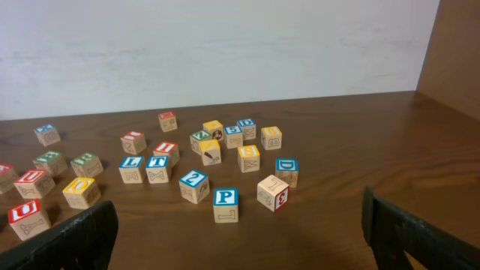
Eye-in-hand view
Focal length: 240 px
Out of the pale wooden cube near (193, 183) and the red-faced cube near (167, 148), the TCP is closer to the pale wooden cube.
